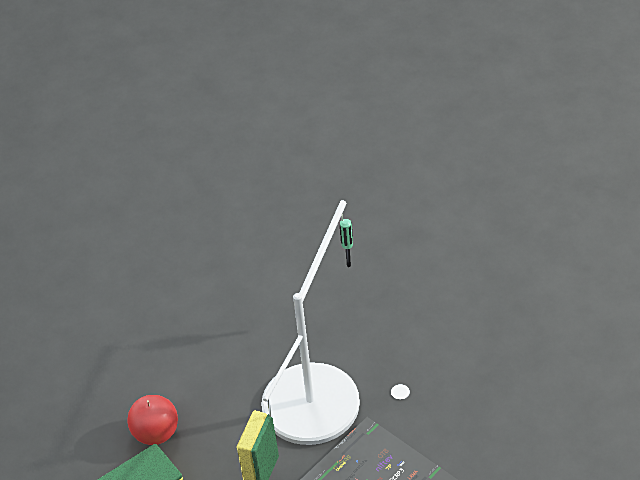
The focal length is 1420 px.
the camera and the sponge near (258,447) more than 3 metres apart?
no
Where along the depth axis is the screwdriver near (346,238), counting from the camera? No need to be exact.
around 1.9 metres
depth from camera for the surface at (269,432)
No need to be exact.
around 1.7 metres
